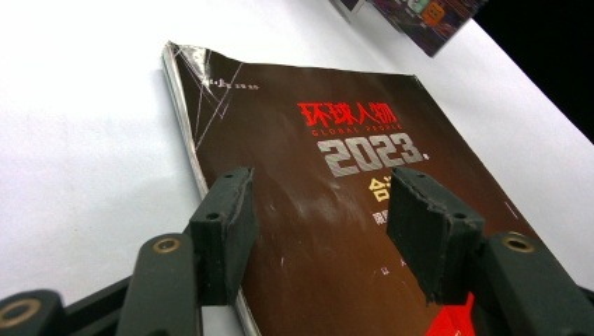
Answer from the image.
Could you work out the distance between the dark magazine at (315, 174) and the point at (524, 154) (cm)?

Around 25.3 cm, point to point.

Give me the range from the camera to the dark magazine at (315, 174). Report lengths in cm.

It's roughly 15.1 cm from the lens.

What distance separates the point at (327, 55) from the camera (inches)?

9.2 in or so.

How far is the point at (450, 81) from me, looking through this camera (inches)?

Somewhere near 12.3 in.

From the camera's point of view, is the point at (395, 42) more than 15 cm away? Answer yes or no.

Yes.

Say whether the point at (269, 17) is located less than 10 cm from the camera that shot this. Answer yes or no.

No.

